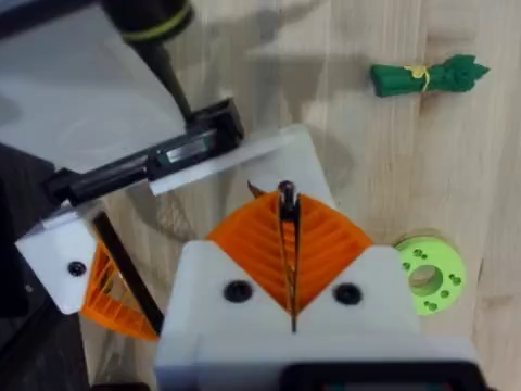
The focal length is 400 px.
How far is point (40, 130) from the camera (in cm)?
14.1
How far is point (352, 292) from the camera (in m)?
0.14
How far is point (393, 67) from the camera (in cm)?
36.5
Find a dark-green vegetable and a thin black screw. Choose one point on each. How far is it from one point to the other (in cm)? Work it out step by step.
Dark-green vegetable: pixel (433, 74), depth ≈ 36.5 cm
Thin black screw: pixel (287, 198), depth ≈ 18.6 cm
Gap in the image plane ≈ 17.5 cm
Depth gap = 36.5 - 18.6 = 17.9 cm
Total distance = √(gap in the image plane² + depth gap²) = √(17.5² + 17.9²) = 25.0 cm
